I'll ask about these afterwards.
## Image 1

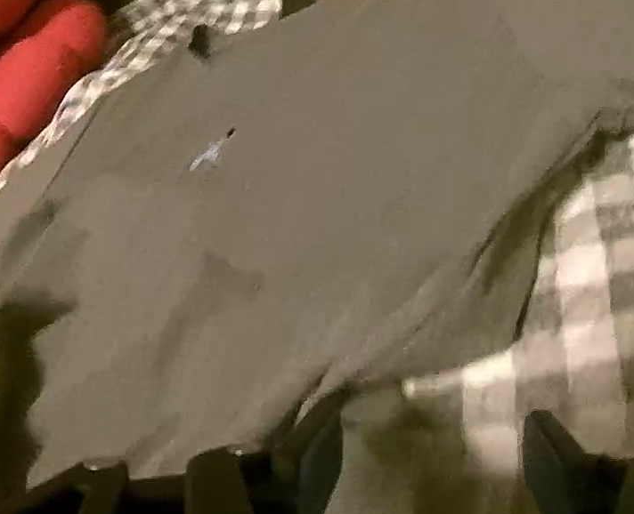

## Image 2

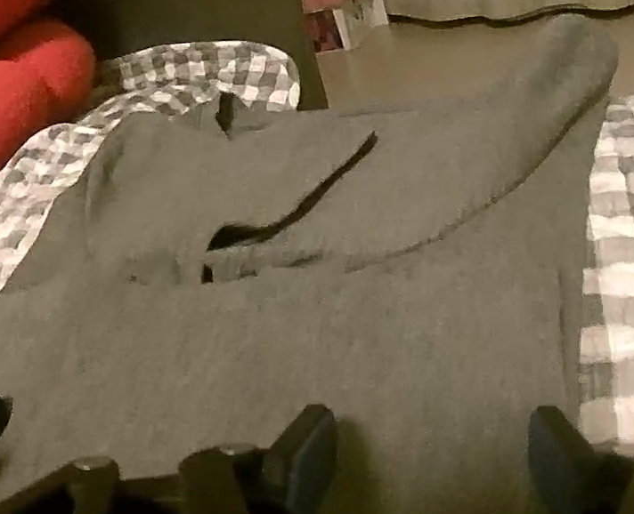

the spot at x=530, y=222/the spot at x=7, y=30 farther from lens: spot at x=7, y=30
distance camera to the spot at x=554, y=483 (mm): 98
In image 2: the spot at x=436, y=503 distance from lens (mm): 150
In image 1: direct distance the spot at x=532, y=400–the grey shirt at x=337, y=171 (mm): 154
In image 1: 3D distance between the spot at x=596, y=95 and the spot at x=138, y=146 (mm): 311
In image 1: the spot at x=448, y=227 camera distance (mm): 241
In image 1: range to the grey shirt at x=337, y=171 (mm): 306
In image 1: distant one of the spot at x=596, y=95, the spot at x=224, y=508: spot at x=596, y=95
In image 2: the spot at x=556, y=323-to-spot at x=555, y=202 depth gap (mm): 51
